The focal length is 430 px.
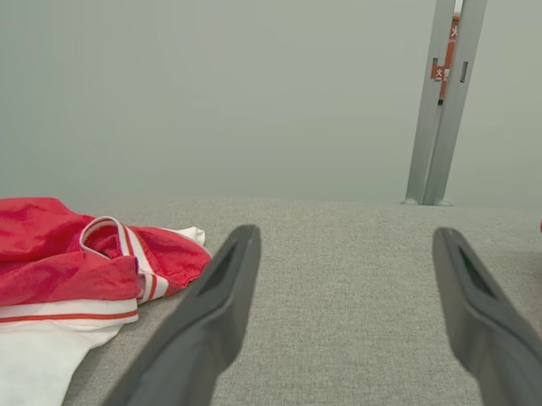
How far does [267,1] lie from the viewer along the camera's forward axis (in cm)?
67.6

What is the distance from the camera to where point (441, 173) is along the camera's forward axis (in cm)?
77.2

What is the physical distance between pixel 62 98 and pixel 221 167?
11.13 inches

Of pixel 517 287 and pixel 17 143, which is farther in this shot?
pixel 17 143

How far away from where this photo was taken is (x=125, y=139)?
2.608 ft

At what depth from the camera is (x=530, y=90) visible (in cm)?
69.1

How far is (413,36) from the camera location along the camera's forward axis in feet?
2.22

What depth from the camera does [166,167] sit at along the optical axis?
2.660 ft

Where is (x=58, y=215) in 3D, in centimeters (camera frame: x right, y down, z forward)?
(-17.5, 1.1, 38.1)

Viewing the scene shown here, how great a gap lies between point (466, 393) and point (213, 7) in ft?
2.12

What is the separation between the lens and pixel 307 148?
0.77 metres

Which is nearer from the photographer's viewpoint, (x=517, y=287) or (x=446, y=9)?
(x=517, y=287)

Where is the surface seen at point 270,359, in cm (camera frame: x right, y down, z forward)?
(0.0, 10.1, 27.5)

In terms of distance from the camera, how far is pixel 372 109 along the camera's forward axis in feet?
2.40

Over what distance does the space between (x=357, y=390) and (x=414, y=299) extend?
99mm

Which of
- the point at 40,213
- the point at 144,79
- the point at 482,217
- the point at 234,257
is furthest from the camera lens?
the point at 144,79

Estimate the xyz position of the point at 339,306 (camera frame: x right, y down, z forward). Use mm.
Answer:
(52, 78, 318)

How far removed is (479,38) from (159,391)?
2.496 feet

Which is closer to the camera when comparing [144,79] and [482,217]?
[482,217]

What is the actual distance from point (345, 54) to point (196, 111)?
0.27 m

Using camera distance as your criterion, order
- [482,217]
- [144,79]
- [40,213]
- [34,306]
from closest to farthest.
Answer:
1. [34,306]
2. [40,213]
3. [482,217]
4. [144,79]

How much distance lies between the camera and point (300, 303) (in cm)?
32.1

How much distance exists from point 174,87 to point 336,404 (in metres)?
0.62
